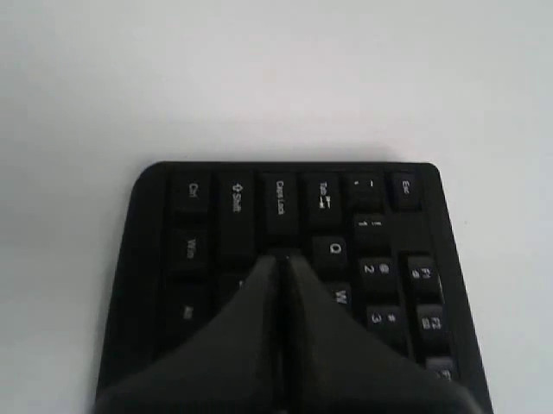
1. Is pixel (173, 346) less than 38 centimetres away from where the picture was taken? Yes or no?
Yes
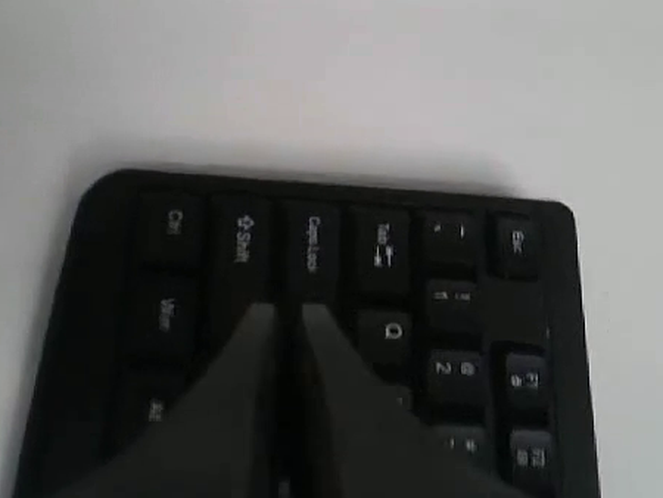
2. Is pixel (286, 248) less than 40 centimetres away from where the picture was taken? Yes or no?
Yes
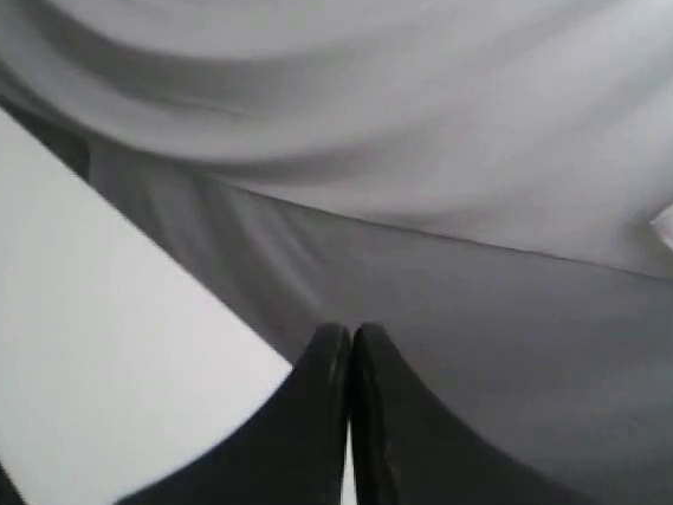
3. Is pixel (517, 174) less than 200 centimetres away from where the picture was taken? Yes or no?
Yes
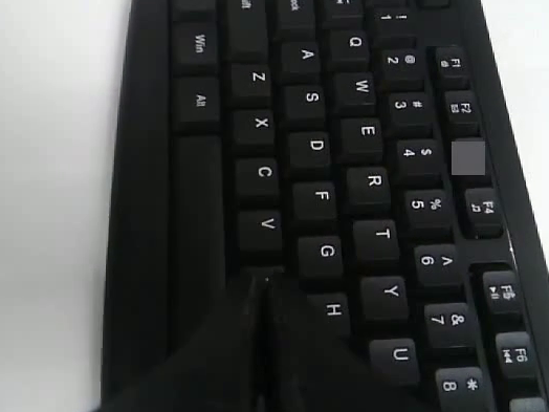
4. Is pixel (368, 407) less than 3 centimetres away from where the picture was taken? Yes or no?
No
